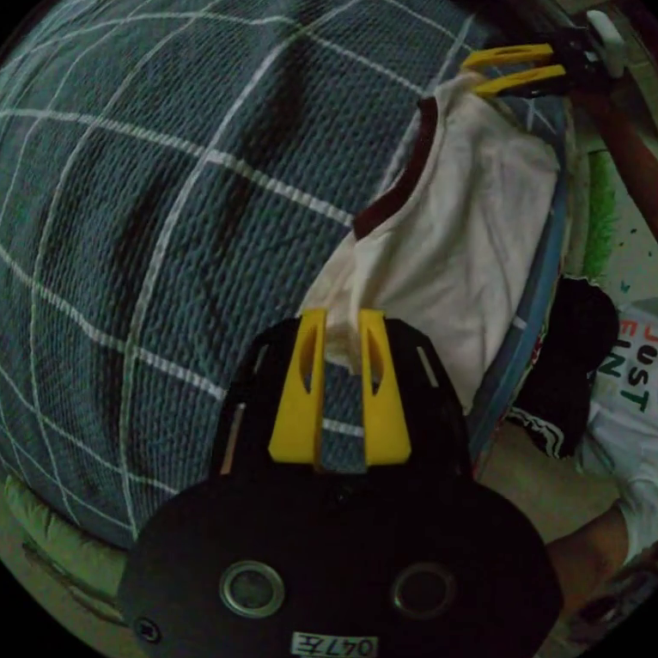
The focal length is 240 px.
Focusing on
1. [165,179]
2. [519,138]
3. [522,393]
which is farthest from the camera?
[522,393]

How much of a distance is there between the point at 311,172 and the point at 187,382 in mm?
240

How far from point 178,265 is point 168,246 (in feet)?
0.067

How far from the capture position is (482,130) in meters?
0.200

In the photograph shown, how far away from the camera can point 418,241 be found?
224 millimetres

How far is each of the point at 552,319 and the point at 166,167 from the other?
0.634 m

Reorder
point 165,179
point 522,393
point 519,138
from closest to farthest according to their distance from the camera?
1. point 165,179
2. point 519,138
3. point 522,393

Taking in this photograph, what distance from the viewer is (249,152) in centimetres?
18.4

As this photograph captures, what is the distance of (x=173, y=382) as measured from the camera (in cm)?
21.7

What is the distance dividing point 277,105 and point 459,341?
328 mm

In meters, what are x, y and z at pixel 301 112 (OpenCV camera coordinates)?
(-0.032, -0.217, 0.183)

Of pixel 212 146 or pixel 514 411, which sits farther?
pixel 514 411

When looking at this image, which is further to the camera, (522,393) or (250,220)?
(522,393)

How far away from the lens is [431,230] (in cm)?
22.2

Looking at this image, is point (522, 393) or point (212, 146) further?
point (522, 393)

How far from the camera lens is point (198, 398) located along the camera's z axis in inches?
8.83

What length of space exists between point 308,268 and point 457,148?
22.1 centimetres

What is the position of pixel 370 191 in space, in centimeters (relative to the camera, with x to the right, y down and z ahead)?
(4.1, -13.8, 21.5)

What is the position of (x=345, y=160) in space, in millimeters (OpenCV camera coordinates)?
(15, -167, 204)

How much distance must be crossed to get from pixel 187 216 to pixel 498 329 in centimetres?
37.7

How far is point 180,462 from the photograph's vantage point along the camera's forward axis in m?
0.243

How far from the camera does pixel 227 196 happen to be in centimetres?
19.1

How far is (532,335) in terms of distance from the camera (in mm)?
286
